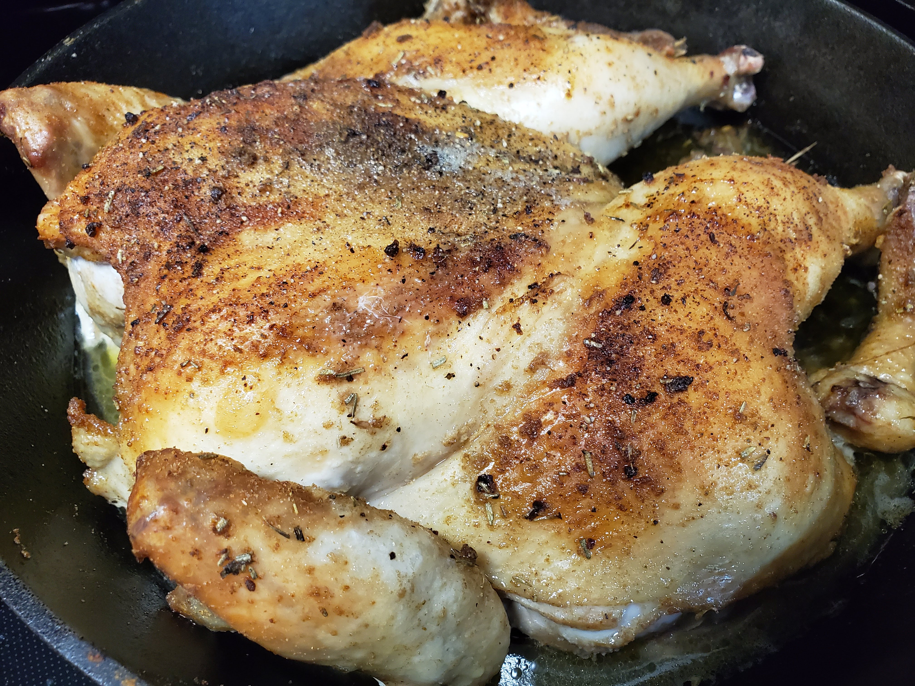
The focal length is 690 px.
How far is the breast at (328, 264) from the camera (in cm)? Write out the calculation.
Opposite edges: (50, 203), (609, 199)
Physical size ≈ 16.6 cm
Size in the image = √((609 - 50)² + (203 - 199)²) = 559 px
Depth = focal length × physical size / size in the image = 690 × 16.6 / 559 = 20.5 cm
